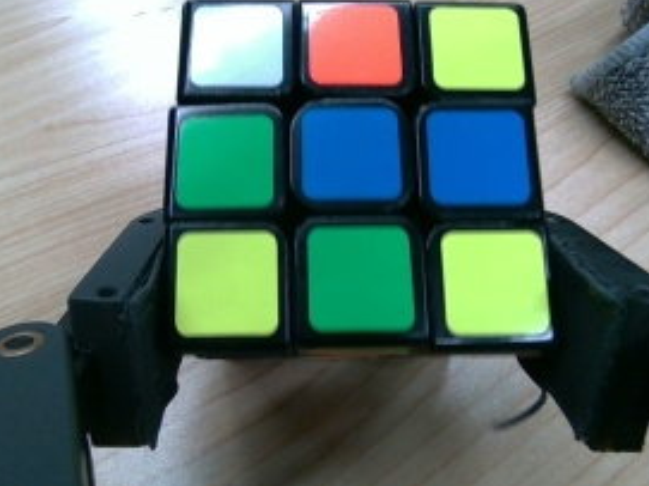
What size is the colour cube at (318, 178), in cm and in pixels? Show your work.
Real size ≈ 6.1 cm
Opposite edges: (166, 178), (537, 178)
Size in the image = 537 − 166 = 371 px
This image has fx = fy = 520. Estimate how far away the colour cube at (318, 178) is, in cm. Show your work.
Distance from the camera = focal length × real size / size in the image = 520 × 6.1 / 371 = 8.5 cm
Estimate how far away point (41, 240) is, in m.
0.146
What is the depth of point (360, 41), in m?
0.089
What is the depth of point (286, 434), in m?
0.115
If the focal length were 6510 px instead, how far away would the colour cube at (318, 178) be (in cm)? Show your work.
Distance from the camera = focal length × real size / size in the image = 6510 × 6.1 / 371 = 107.0 cm
